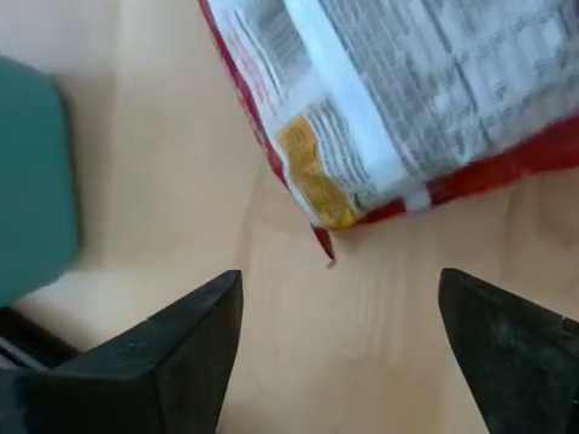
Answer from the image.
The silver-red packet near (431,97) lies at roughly 9.1cm from the camera.
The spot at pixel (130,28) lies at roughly 18.7cm from the camera.
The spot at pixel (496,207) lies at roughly 12.5cm from the camera.
